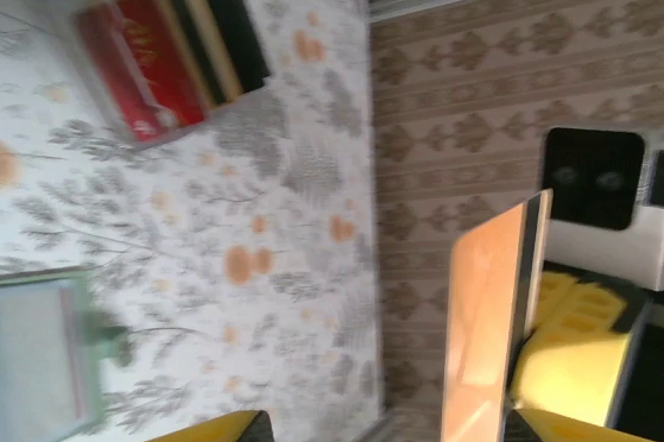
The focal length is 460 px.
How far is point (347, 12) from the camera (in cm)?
70.7
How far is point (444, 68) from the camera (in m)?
0.80
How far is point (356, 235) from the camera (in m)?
0.71
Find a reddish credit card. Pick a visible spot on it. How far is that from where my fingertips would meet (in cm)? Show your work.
Where the fingertips would meet: at (388, 430), depth ~ 9.4 cm
Reddish credit card: at (174, 108), depth ~ 33.3 cm
Forward = object depth - fingertip depth = 33.3 - 9.4 = 23.9 cm
Right of the fingertips ~ -15.1 cm
Down from the fingertips ~ -14.5 cm
Distance = sqrt(forward**2 + right**2 + down**2) = sqrt(23.9**2 + (-15.1)**2 + (-14.5)**2) = 31.8 cm
